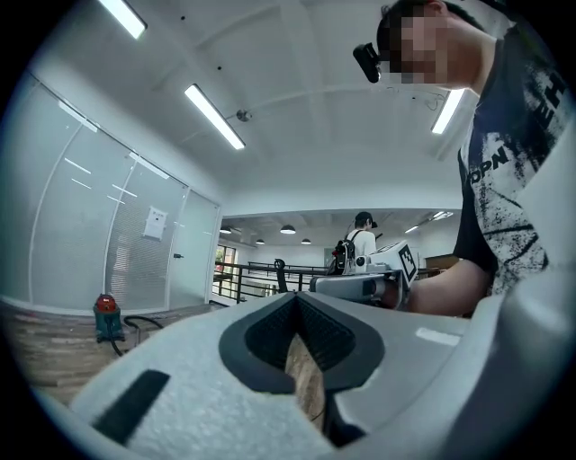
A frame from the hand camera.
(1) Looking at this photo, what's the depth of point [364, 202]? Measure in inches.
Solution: 92.2 inches.
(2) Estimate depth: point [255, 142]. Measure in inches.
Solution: 108.1 inches.
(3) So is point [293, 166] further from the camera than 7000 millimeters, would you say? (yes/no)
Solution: No.
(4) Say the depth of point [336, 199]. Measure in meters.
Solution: 2.507 meters.
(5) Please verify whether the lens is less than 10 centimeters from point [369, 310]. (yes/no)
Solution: Yes.
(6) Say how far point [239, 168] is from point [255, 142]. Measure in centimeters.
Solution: 99.4 centimeters.
